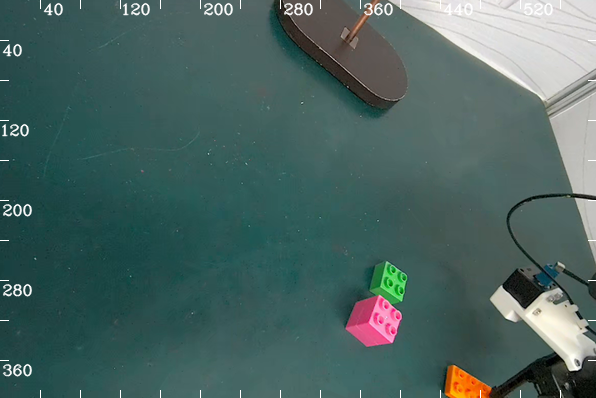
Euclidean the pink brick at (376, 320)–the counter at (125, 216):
0.232 meters
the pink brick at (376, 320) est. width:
0.045 meters
